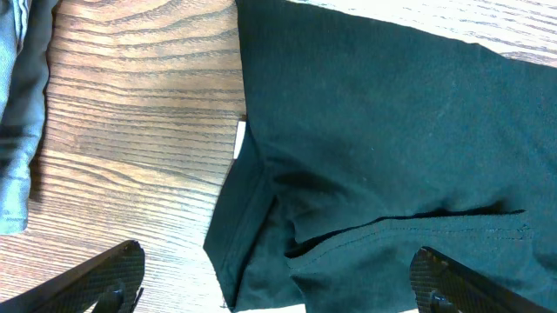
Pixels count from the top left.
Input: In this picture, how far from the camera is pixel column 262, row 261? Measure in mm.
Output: 215 millimeters.
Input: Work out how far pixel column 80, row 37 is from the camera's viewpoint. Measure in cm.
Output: 17.0 centimeters.
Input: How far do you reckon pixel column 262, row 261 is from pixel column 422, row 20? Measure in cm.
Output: 19.3 centimeters.
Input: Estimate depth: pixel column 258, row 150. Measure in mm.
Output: 186 millimeters.
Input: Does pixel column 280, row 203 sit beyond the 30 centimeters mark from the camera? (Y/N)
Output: N.
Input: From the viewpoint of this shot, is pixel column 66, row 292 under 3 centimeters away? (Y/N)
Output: N.
